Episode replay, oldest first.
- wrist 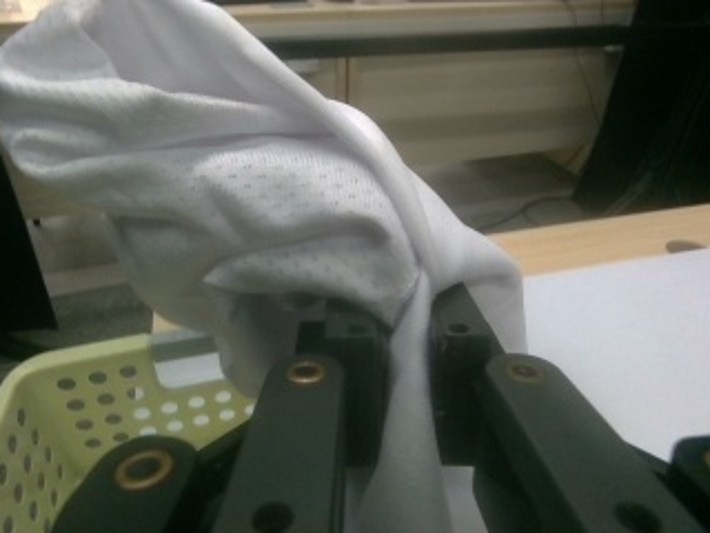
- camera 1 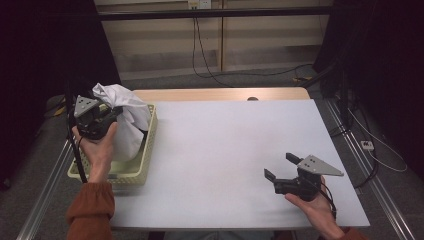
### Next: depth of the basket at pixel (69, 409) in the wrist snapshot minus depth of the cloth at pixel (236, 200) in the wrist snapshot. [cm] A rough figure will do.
16 cm

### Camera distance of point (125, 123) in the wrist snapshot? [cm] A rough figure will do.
9 cm

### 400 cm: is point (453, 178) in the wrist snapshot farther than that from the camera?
No

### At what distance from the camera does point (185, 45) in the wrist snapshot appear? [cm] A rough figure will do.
9 cm

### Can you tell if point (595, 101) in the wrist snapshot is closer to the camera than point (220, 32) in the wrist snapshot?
No

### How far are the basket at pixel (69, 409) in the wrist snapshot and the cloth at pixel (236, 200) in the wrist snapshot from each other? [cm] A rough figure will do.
22 cm

